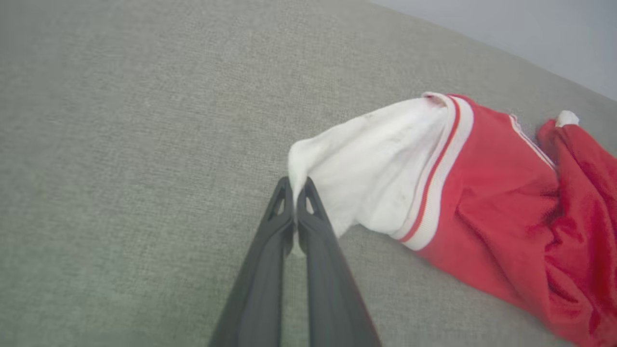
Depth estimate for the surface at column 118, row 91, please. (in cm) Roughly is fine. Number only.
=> 17
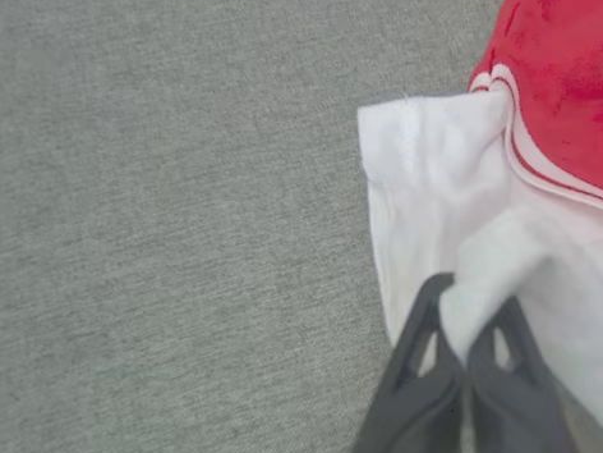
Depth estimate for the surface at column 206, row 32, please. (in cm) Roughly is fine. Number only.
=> 24
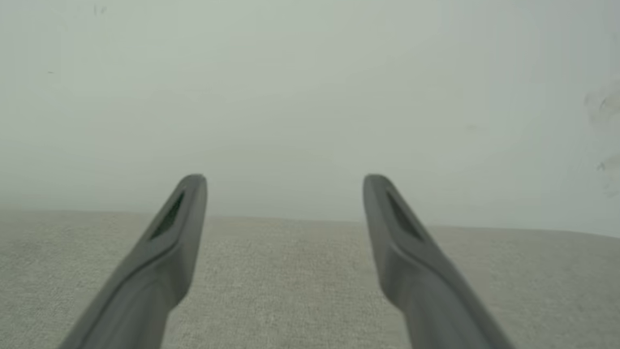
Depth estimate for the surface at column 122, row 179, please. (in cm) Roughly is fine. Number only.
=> 65
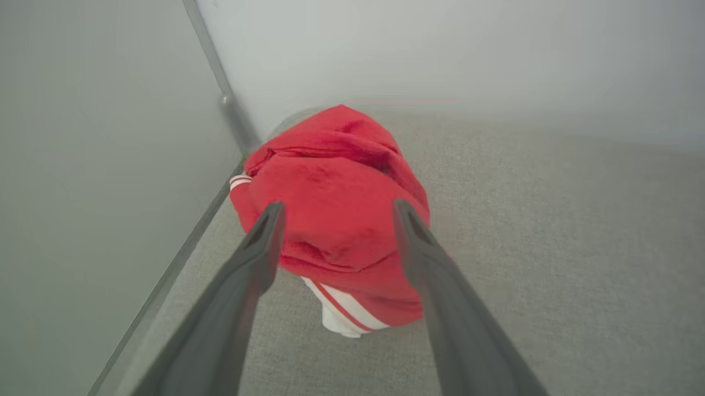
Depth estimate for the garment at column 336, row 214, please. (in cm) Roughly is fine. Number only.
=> 16
